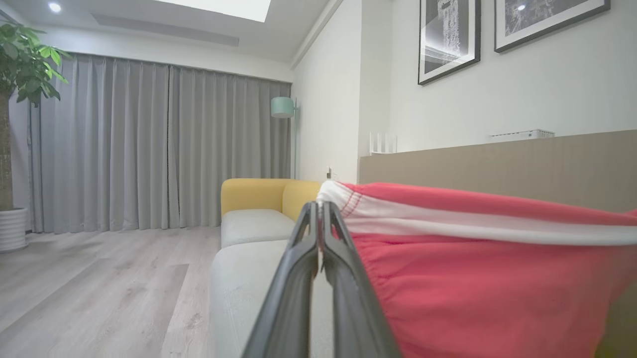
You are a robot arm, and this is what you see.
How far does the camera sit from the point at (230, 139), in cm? approx. 321.7cm
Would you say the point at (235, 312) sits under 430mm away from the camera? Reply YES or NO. NO
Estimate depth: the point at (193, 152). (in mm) approx. 3062mm
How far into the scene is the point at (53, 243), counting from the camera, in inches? approx. 85.9in
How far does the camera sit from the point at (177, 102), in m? approx. 2.965m
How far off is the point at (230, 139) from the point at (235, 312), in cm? approx. 287.1cm
